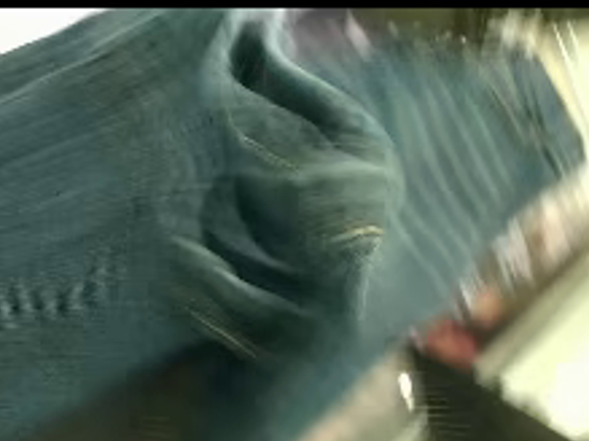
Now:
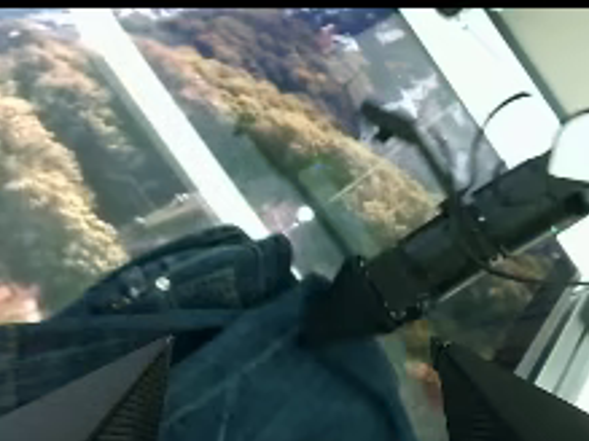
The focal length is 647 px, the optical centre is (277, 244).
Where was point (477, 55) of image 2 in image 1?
out of view
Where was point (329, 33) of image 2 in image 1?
out of view
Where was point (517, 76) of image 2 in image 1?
out of view
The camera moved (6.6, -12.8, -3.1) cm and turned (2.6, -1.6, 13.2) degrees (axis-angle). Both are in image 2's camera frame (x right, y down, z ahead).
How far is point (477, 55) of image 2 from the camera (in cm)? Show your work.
In image 1: out of view, so can't triangulate
Depth by eye ≈ 89.4 cm
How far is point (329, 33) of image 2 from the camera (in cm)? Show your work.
In image 1: out of view, so can't triangulate
Depth by eye ≈ 71.4 cm
